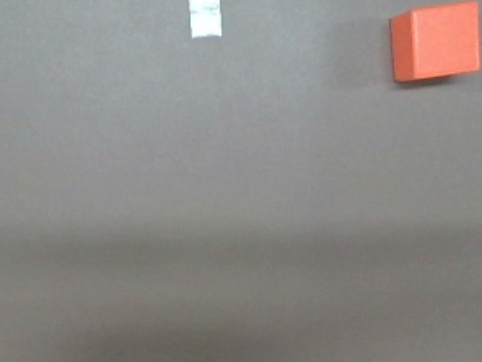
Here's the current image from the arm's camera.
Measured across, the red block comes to 6 cm.
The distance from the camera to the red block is 46 cm.
